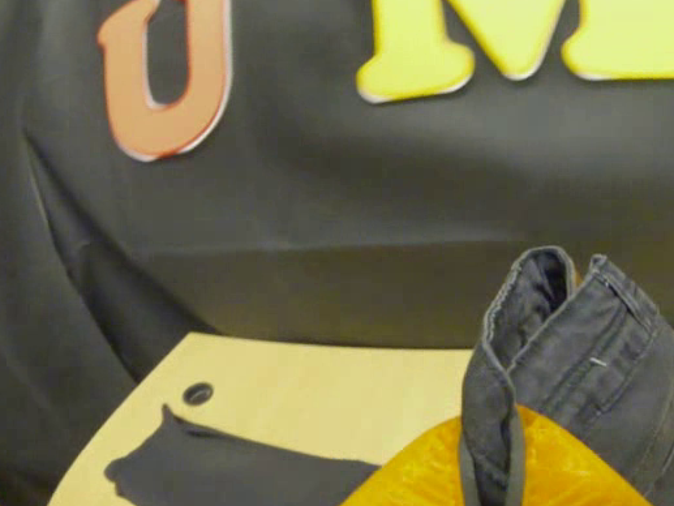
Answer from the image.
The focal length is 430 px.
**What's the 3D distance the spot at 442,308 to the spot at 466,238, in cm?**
11.6 cm.

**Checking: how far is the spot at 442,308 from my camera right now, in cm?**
48.8 cm.

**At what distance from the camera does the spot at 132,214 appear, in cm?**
59.8 cm.

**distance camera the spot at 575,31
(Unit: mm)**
279 mm.

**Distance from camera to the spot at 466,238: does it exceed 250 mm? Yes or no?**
Yes.

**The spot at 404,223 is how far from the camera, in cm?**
44.2 cm.

